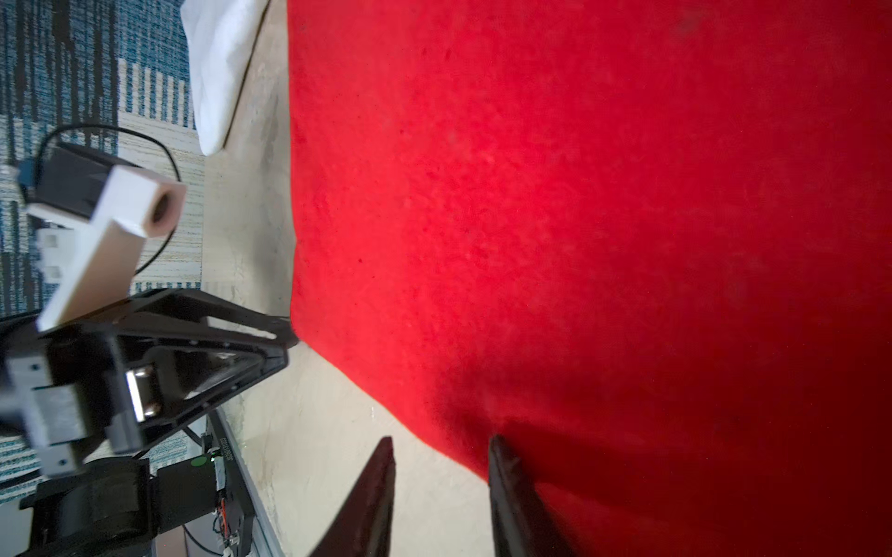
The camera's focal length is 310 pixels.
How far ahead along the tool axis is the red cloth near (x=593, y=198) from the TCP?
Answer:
It's 1.0 centimetres.
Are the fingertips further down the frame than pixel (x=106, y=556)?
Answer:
No.
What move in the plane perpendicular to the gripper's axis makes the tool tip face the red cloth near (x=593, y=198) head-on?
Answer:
Shift it 3.6 centimetres right and 7.0 centimetres up.
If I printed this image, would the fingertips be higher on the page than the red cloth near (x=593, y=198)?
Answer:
No.
